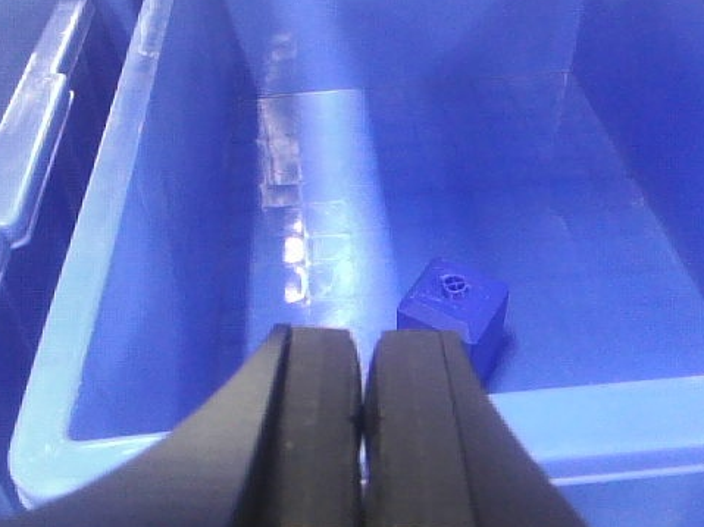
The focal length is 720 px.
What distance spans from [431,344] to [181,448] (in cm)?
4.6

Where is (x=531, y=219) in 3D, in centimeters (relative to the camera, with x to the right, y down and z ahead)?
(12.7, -3.1, 51.8)

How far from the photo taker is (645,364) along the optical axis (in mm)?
427

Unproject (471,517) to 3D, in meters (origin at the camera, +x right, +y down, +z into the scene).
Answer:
(0.012, 0.026, 0.078)

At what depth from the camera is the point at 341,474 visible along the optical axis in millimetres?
87

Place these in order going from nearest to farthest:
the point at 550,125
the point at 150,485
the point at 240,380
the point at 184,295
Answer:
the point at 150,485, the point at 240,380, the point at 184,295, the point at 550,125

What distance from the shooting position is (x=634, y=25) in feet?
1.692

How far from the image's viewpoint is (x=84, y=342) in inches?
9.90

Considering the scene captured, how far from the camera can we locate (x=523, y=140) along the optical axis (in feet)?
1.914

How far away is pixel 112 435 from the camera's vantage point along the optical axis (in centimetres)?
26.7

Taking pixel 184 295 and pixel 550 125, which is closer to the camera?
pixel 184 295

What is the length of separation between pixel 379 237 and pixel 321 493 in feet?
1.415

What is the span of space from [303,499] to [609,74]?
1.811 ft

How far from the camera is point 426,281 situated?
39.5 cm

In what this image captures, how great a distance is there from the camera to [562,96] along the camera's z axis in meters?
0.622

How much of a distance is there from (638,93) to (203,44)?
1.025 ft

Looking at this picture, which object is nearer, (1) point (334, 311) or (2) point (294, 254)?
(1) point (334, 311)

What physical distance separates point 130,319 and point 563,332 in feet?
0.865

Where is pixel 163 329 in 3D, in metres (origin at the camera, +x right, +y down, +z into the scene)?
(-0.088, 0.031, 0.345)

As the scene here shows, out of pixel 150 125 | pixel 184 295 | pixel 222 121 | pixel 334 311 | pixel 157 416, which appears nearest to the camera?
pixel 157 416

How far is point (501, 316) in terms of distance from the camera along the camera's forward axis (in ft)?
1.327

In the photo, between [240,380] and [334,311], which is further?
[334,311]

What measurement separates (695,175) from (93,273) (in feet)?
1.189
